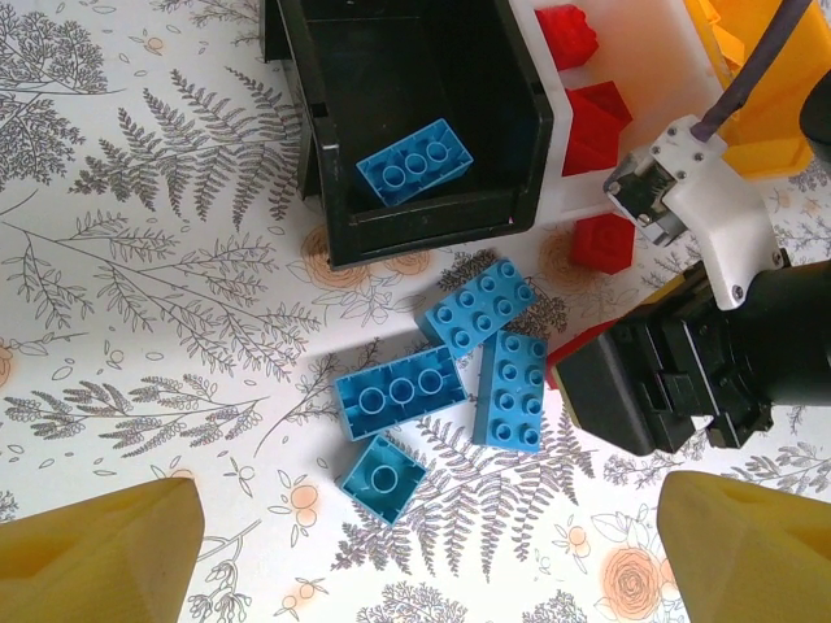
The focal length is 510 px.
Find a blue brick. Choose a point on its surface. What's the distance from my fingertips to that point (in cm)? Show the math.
Where the fingertips would meet: at (429, 497), depth ≈ 9.4 cm
Blue brick: at (429, 158), depth ≈ 28.7 cm
Ahead = object depth - fingertip depth = 28.7 - 9.4 = 19.3 cm
Right of the fingertips ≈ 0.3 cm
Down from the fingertips ≈ -12.1 cm
Straight-line distance = √(ahead² + right² + down²) = √(19.3² + 0.3² + (-12.1)²) = 22.8 cm
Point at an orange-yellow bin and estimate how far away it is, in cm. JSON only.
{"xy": [769, 148], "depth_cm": 34.8}
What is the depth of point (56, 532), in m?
0.071
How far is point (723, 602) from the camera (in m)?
0.075
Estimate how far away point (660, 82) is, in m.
0.319
